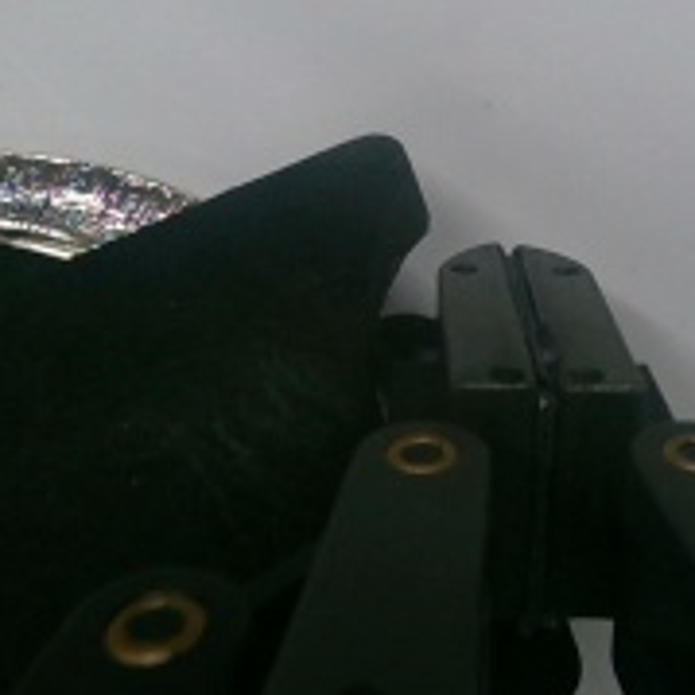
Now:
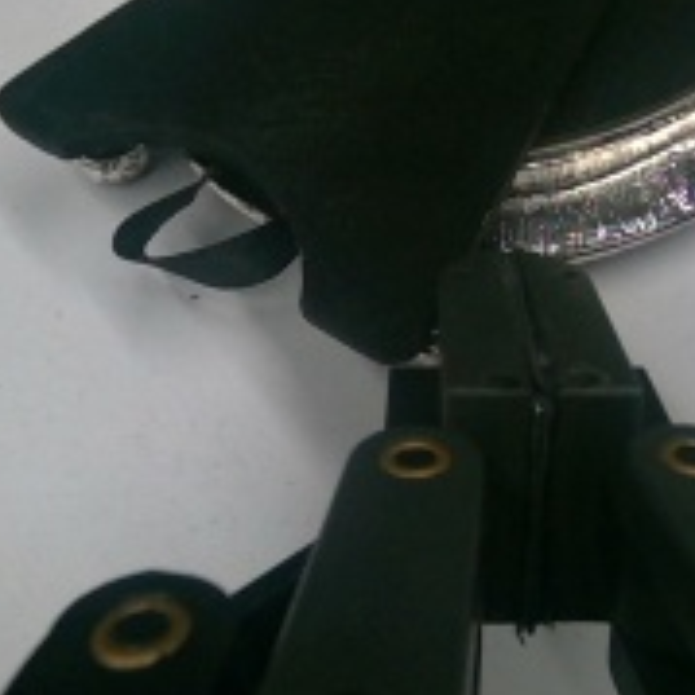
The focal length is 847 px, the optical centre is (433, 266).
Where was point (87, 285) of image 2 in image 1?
out of view
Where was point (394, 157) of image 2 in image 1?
moved
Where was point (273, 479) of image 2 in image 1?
out of view
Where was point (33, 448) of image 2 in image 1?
out of view
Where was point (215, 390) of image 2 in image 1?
out of view
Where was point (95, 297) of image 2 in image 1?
out of view
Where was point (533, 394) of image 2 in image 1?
on the gripper
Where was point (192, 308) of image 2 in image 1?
out of view
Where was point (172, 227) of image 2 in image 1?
out of view
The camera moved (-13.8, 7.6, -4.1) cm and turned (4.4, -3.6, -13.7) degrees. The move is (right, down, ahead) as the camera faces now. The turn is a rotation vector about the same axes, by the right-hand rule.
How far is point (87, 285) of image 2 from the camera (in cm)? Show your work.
Match in image 1: out of view, so can't triangulate
Estimated depth ≈ 11.8 cm
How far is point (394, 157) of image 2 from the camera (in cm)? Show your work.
Match in image 1: it moved, so can't triangulate
Estimated depth ≈ 9.9 cm
